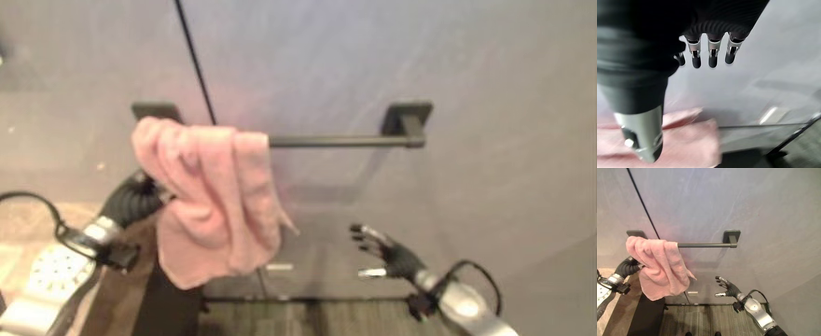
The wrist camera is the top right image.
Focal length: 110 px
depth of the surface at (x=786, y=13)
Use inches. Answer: About 8.3 in.
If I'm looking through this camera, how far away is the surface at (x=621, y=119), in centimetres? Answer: Around 6.6 cm.
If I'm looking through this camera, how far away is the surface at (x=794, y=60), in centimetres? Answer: 28.9 cm, roughly.
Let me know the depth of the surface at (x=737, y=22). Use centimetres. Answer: 7.1 cm.
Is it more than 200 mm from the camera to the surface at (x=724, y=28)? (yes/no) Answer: No.
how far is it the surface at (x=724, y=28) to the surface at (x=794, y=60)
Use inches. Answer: The distance is about 12.3 in.
